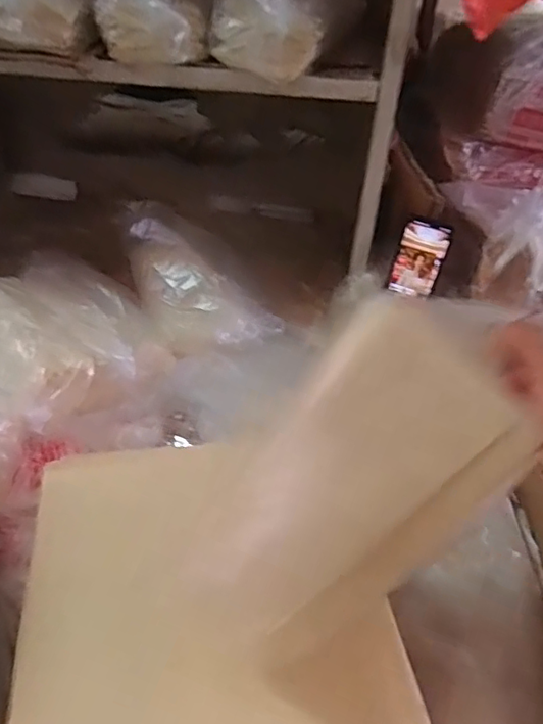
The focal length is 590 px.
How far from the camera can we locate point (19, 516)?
0.667 m

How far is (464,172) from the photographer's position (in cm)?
109.3

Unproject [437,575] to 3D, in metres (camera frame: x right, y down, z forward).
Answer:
(0.180, 0.232, 0.624)

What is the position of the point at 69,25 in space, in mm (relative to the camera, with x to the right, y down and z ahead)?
(-241, -399, 734)

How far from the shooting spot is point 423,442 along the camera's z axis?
1.124 feet

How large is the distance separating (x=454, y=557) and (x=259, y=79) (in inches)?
24.68

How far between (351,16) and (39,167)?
70.2 cm

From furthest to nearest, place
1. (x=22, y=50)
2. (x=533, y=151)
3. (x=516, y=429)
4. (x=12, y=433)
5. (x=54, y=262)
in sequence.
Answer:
(x=533, y=151), (x=54, y=262), (x=22, y=50), (x=12, y=433), (x=516, y=429)

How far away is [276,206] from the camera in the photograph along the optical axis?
1309mm

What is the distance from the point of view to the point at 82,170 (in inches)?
49.81

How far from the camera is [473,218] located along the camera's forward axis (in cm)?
97.1

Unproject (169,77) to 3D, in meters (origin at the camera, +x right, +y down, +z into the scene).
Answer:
(-0.130, -0.361, 0.781)

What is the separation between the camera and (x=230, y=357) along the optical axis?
869 millimetres

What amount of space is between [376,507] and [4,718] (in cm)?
34.7

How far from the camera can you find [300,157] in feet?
4.120

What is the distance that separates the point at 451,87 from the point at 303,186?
1.092 feet

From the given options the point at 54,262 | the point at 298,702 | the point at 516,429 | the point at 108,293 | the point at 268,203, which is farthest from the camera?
the point at 268,203

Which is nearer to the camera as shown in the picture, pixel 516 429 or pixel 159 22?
pixel 516 429

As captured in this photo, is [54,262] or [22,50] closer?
[22,50]

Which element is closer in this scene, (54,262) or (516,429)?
(516,429)

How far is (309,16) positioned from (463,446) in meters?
0.603

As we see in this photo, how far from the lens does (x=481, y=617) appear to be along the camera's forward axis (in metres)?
0.566

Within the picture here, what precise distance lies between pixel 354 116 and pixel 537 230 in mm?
494
